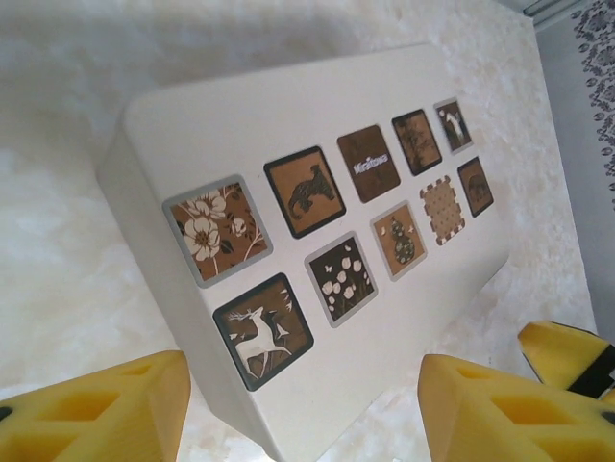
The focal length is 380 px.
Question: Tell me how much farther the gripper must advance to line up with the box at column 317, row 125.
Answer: The box is 13.5 centimeters ahead.

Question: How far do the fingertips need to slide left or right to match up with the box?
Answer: It comes to 0.7 centimeters to the right.

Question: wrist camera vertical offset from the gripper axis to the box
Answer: 3.6 centimeters up in the tool frame.

